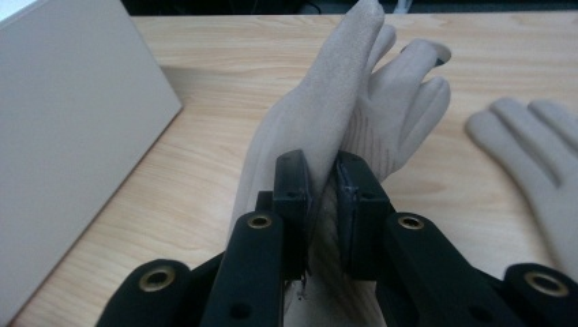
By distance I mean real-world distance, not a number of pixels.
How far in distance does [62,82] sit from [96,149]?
0.057 meters

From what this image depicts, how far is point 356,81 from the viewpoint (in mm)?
110

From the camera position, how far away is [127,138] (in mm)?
268

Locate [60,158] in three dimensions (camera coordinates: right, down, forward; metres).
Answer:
(-0.169, -0.003, 0.218)

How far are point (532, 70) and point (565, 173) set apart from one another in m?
0.137

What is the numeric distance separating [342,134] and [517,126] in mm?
184

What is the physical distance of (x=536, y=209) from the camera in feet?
0.590

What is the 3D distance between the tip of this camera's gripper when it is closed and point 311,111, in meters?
0.027

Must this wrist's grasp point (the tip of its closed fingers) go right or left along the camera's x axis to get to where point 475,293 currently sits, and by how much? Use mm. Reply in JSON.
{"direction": "right", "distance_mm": 23}

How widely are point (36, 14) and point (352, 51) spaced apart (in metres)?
0.207

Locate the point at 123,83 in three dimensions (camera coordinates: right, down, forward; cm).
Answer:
(-14.2, -6.9, 25.4)

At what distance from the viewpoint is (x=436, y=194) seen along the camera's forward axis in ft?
0.692

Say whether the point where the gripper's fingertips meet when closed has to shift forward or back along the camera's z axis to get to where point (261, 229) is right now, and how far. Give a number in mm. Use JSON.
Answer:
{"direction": "back", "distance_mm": 44}

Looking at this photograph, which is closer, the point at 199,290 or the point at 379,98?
the point at 199,290

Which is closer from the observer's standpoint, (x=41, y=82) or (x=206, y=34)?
(x=41, y=82)

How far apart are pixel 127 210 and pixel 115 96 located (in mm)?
98

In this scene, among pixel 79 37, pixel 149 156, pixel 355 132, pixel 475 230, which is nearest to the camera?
pixel 355 132

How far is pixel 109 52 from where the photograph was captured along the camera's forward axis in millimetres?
238

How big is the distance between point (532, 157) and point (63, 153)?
0.333m

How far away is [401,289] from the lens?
6.6 centimetres

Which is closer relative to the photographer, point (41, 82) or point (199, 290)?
point (199, 290)

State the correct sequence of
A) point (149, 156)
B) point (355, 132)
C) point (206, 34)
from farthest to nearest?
point (206, 34)
point (149, 156)
point (355, 132)

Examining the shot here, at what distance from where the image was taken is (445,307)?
47mm

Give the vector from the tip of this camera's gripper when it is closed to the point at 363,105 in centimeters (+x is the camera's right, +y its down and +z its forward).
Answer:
(2.4, -3.2, 1.8)

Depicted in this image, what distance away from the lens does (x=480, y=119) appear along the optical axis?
9.17 inches

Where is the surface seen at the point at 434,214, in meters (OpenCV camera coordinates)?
(0.100, 0.035, 0.202)

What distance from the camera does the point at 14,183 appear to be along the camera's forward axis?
7.65 inches
